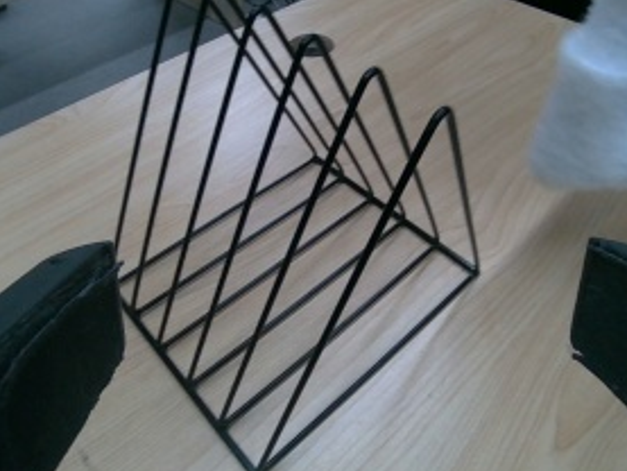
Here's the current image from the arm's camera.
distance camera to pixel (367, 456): 10.2 in.
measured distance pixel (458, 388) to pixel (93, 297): 9.8 in.
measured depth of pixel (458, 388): 11.2 in.
